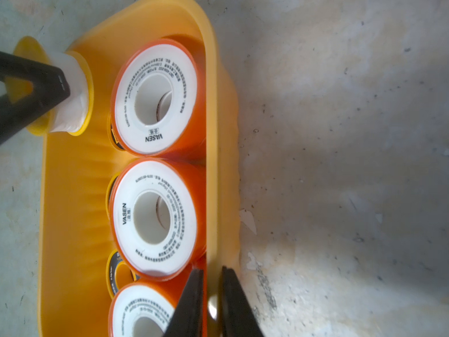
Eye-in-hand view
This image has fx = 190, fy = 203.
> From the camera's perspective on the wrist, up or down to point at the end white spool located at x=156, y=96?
Up.
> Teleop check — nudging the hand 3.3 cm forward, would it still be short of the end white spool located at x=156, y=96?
Yep.
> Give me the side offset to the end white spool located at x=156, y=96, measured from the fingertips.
Left: 3.4 cm.
